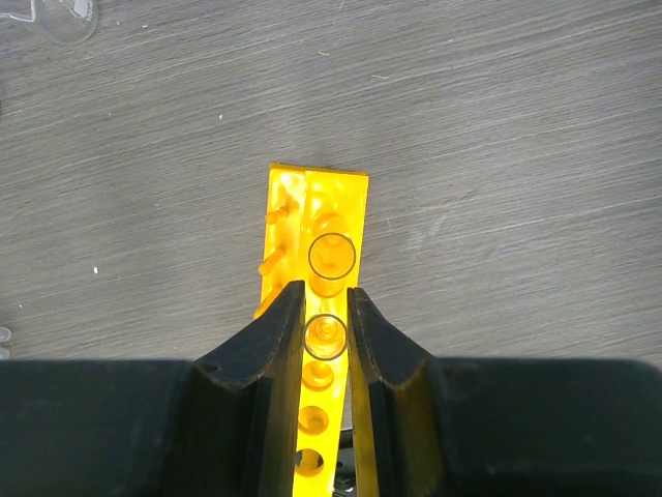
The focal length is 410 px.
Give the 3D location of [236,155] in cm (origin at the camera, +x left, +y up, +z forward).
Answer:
(7.9, 7.5, 33.1)

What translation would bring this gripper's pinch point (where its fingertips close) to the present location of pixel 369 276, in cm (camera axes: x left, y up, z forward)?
(-3.4, -0.6, 19.3)

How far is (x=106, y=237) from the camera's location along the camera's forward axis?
0.346 metres

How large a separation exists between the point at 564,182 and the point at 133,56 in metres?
0.360

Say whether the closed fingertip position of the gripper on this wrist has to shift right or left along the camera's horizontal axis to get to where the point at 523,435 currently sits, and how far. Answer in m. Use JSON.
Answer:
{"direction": "right", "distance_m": 0.017}

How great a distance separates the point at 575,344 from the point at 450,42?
270 mm

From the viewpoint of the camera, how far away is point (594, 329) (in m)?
0.342

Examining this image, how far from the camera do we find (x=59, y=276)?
1.160 feet

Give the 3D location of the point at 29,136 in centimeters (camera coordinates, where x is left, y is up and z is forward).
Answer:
(25.3, 9.4, 33.5)

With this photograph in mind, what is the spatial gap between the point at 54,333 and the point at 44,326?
1.0 cm

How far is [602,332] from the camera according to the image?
0.342 m

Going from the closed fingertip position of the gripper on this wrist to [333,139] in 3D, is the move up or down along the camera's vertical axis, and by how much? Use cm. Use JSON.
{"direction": "up", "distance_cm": 10.5}

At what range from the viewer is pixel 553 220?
328 millimetres

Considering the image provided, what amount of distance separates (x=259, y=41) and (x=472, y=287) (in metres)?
0.263

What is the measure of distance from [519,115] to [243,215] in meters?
0.236

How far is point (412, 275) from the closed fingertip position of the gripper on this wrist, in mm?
203

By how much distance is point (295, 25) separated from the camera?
31.3 centimetres

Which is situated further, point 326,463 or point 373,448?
point 326,463

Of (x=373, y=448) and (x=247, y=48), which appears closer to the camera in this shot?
(x=373, y=448)

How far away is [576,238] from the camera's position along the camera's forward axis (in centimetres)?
33.0

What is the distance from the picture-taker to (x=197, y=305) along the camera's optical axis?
0.353 metres

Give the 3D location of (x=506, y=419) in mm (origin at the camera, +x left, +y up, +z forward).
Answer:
(-13, -13, 31)

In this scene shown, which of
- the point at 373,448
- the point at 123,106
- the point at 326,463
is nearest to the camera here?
the point at 373,448

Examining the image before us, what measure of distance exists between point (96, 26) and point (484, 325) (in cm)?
40.0

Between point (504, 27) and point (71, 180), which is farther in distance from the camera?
point (71, 180)

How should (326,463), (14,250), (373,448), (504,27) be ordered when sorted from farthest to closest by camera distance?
(14,250) > (504,27) > (326,463) > (373,448)

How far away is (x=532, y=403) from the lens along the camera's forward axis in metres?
0.032
